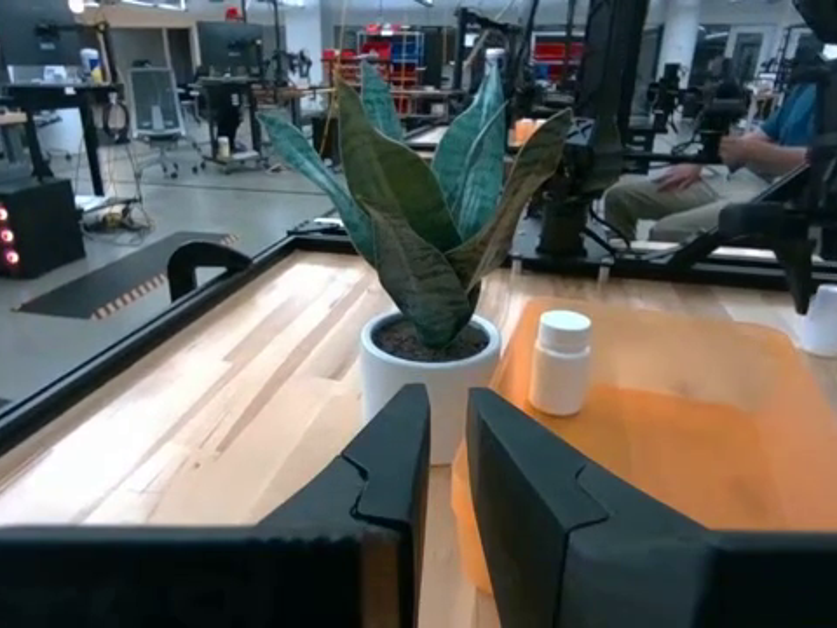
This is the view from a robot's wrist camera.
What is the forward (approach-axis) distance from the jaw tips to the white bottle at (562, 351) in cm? 27 centimeters
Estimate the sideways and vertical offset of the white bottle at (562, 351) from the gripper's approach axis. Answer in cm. right 10 centimeters, down 10 centimeters
